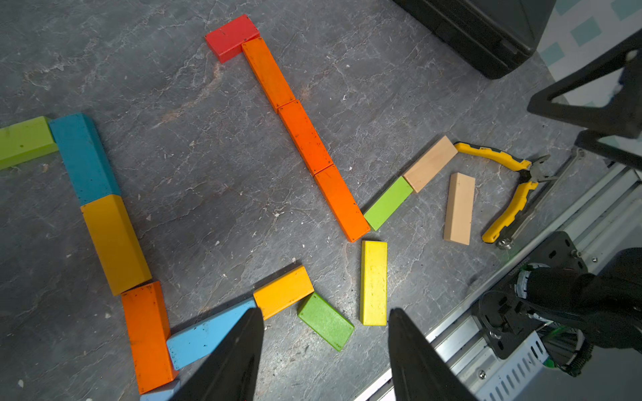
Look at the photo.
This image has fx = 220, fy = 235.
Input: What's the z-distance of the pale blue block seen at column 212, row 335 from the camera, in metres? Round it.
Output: I'd estimate 0.22 m.
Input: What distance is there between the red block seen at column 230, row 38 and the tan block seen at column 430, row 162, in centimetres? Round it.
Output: Estimated: 30 cm.
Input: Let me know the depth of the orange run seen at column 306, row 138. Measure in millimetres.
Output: Estimated at 275 mm.
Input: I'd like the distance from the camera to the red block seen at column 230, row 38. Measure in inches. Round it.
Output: The camera is 11 in from the red block seen at column 230, row 38.
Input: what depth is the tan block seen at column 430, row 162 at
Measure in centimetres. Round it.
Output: The camera is 31 cm from the tan block seen at column 430, row 162.
